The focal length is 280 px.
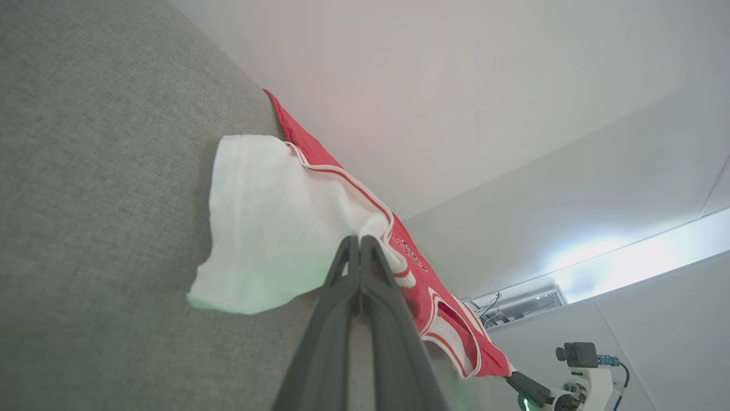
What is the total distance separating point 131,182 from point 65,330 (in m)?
0.073

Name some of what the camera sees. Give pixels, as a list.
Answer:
- garment (269, 229)

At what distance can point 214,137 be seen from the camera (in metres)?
0.206

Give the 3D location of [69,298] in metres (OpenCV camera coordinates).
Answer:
(-0.114, 0.039, 0.104)

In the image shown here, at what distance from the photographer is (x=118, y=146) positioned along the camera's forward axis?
5.71 inches

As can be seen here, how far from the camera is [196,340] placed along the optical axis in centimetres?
13.6

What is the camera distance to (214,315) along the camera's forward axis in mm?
148

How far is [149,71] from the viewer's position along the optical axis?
0.186 meters

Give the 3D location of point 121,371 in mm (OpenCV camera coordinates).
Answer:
(-97, 70, 108)

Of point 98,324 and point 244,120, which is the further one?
point 244,120

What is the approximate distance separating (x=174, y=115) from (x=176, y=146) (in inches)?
1.09

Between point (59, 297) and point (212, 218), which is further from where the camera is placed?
point (212, 218)

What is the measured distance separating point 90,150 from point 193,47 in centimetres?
15.6

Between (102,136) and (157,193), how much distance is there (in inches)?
1.51

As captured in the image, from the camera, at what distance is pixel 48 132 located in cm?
12.0

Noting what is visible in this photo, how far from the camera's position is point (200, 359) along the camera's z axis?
134 millimetres

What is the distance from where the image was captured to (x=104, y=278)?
11.6 centimetres

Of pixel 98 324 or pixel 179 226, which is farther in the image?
pixel 179 226
